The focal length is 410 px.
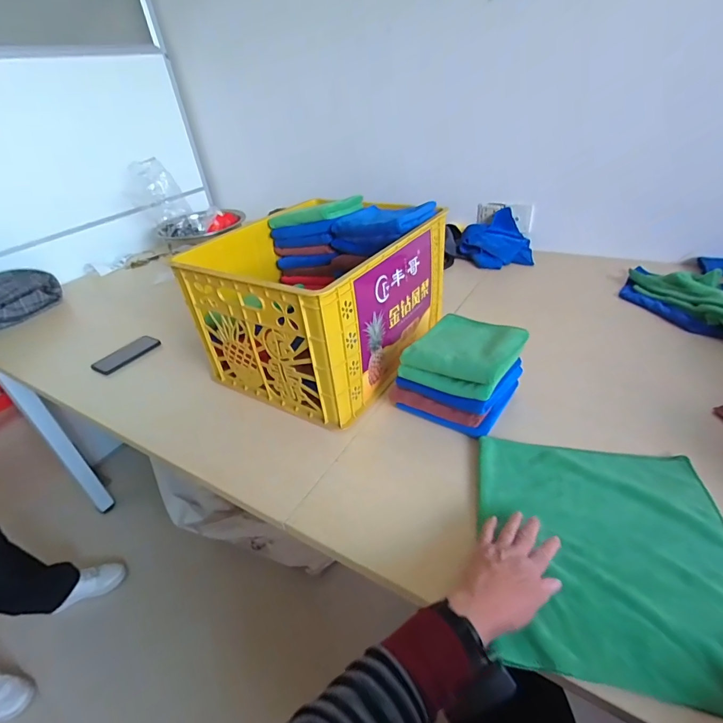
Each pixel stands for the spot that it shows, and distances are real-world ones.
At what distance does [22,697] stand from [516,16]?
261.2 cm

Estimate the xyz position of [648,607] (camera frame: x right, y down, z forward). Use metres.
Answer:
(0.332, 0.285, 0.472)

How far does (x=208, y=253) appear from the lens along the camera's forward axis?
2.827 ft

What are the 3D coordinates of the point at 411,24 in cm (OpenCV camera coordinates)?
(21.5, -145.6, 176.0)

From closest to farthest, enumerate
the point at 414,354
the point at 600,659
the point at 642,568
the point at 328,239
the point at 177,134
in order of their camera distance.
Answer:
1. the point at 600,659
2. the point at 642,568
3. the point at 414,354
4. the point at 328,239
5. the point at 177,134

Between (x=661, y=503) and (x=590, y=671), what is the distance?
0.27 m

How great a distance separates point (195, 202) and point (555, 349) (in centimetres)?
196.9

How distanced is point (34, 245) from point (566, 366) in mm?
1994

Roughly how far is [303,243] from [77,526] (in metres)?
1.54

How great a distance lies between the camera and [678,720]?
397mm

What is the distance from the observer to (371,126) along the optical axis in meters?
1.99

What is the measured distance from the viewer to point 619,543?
54.5 cm

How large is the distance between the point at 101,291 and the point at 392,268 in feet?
4.99

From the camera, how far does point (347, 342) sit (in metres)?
0.69

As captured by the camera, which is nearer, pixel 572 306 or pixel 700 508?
pixel 700 508

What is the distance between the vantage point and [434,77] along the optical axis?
1752 millimetres

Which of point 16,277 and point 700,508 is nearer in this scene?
point 700,508

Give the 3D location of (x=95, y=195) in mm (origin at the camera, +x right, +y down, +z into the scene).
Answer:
(-1458, -912, 2234)

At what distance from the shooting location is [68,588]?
1.31m

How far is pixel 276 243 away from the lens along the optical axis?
3.303 feet

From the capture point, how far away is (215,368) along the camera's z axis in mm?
912

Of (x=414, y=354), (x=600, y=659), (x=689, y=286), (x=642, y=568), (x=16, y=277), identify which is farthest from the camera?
(x=16, y=277)

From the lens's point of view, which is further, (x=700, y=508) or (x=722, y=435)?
(x=722, y=435)
